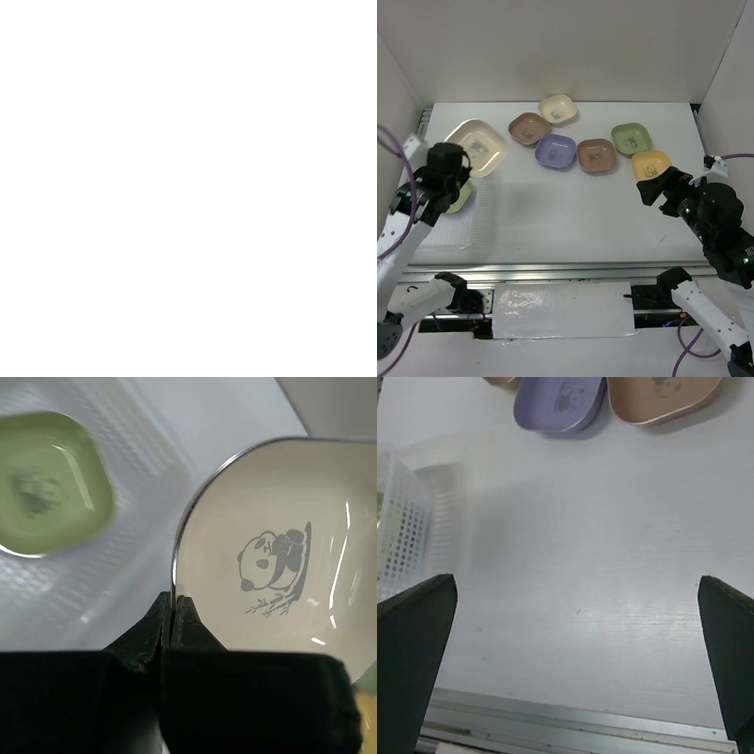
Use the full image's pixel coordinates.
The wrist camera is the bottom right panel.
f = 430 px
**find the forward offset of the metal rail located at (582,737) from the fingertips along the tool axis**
1.9 inches.

